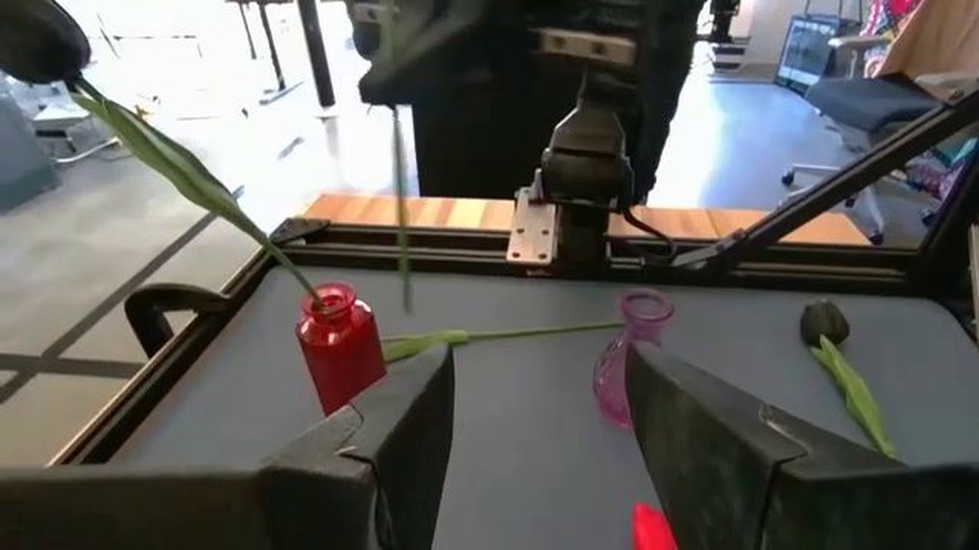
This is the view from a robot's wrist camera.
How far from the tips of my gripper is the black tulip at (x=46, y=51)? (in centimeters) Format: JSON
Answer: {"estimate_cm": 24.6}
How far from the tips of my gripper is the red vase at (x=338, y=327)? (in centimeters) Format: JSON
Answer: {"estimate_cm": 23.7}
